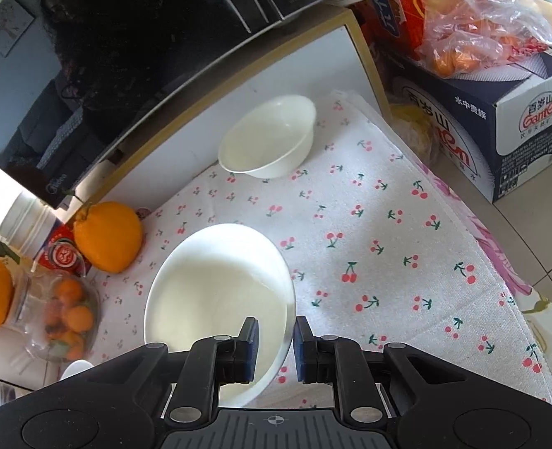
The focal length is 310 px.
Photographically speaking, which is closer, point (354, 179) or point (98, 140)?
point (354, 179)

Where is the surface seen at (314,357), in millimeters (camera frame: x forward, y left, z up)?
(93, -12, -43)

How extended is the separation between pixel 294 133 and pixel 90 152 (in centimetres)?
23.6

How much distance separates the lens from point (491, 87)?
1.100 feet

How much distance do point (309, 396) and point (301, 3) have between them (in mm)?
353

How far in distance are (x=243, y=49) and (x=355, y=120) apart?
18.9cm

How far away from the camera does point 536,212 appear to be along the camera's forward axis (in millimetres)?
425

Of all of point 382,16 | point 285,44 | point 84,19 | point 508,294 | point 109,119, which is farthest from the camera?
point 382,16

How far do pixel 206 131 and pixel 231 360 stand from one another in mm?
346

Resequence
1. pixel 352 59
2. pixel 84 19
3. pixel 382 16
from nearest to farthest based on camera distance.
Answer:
1. pixel 84 19
2. pixel 352 59
3. pixel 382 16

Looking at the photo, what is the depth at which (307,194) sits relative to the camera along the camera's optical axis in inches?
11.47

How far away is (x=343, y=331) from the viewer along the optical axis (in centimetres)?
20.2

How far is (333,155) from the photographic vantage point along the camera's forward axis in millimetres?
299

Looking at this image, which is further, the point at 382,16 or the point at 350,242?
the point at 382,16

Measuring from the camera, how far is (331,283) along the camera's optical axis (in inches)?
8.99

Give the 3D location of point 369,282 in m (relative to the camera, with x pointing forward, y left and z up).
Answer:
(0.213, -0.068, -0.041)

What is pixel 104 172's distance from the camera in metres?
0.41

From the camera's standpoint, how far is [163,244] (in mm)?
364

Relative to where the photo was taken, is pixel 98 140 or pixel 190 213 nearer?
pixel 98 140

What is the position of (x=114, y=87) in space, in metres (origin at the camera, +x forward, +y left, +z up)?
(0.273, 0.170, 0.149)

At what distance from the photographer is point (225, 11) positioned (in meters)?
0.25

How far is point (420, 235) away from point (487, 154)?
0.34 metres

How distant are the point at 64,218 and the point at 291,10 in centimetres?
43.2
